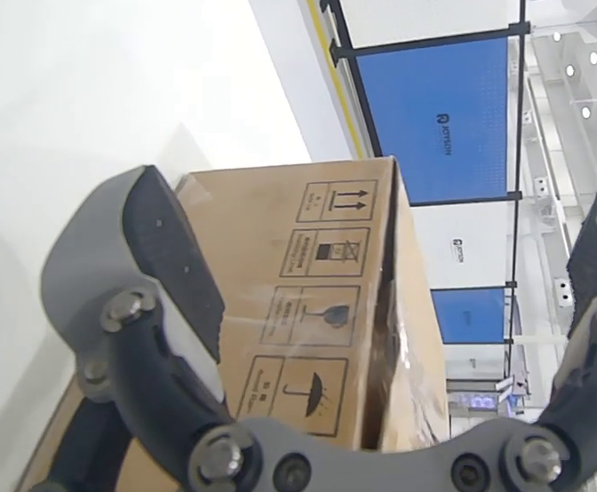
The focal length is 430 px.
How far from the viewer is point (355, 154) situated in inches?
109.05

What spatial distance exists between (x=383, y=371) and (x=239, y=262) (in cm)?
10.6

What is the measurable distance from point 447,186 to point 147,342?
10.727ft

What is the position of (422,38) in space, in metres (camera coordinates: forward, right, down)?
(2.193, 0.686, -1.172)

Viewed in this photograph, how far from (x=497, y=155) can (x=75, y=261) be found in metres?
3.062

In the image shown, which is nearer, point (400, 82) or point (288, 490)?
point (288, 490)

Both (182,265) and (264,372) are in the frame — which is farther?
(264,372)

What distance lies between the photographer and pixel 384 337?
227 millimetres

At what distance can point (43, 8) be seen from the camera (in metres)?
0.230

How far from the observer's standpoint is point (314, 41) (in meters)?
2.123

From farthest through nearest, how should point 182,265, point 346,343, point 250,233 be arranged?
point 250,233, point 346,343, point 182,265

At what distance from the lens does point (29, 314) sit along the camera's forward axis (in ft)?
0.781

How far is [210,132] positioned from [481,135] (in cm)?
268.7

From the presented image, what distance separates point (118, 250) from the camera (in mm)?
93

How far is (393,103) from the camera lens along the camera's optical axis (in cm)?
260.6

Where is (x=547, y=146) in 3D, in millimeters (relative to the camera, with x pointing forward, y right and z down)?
(6087, 3965, -1551)

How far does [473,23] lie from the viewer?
2.044m

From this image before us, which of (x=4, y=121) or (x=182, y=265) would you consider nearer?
(x=182, y=265)

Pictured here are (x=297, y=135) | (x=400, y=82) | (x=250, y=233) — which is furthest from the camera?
(x=400, y=82)

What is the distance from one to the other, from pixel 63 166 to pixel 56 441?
0.465 ft

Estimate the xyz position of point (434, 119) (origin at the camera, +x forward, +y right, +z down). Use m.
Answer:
(2.627, 0.890, -0.827)

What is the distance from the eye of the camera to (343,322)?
8.71 inches
